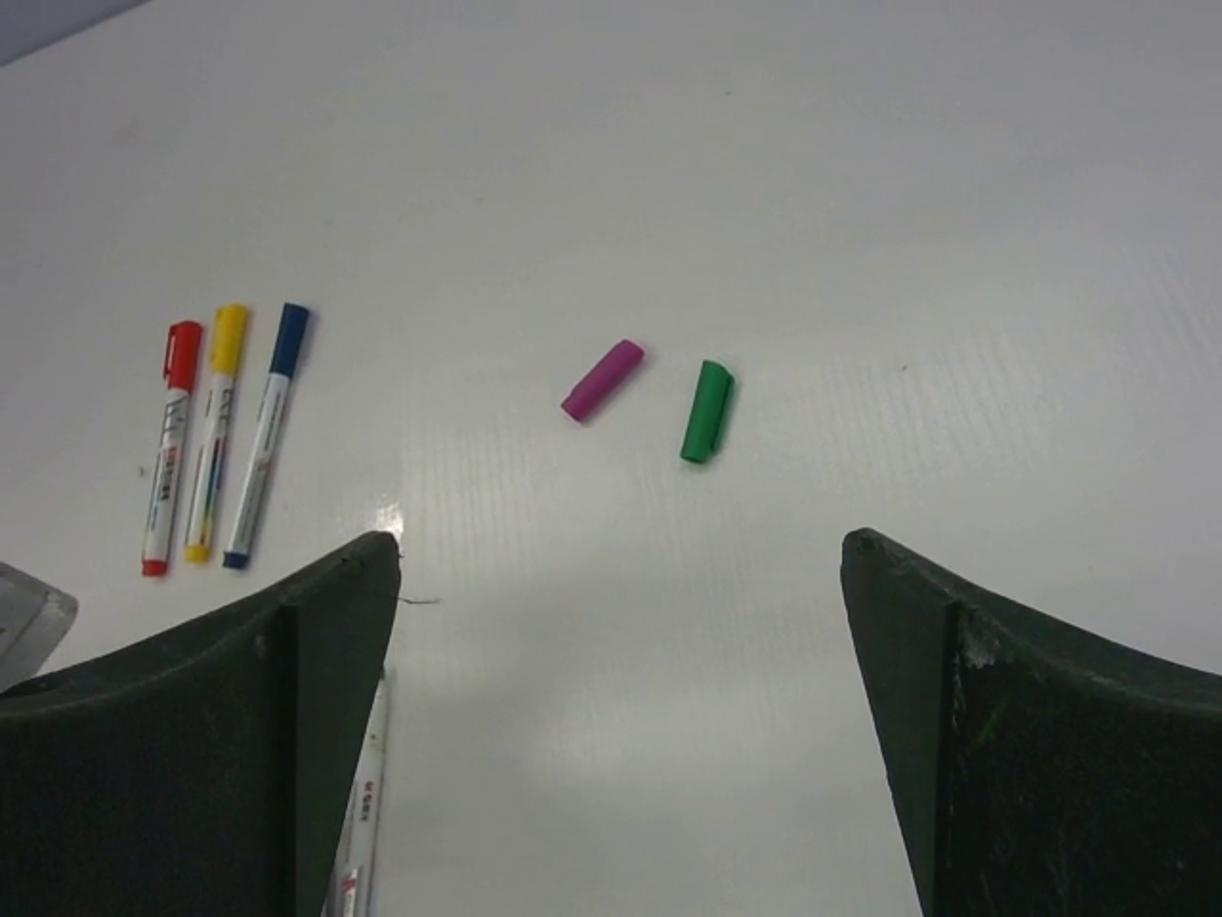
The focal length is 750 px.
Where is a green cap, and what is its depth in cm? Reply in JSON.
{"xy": [715, 390], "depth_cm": 30.4}
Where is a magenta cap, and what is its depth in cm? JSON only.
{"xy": [608, 373], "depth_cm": 32.2}
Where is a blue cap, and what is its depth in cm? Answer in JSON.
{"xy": [294, 316], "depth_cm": 38.7}
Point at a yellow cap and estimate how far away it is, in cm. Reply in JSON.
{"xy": [231, 316], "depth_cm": 40.1}
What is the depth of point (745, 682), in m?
0.277
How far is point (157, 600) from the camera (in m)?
0.371
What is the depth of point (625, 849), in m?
0.273
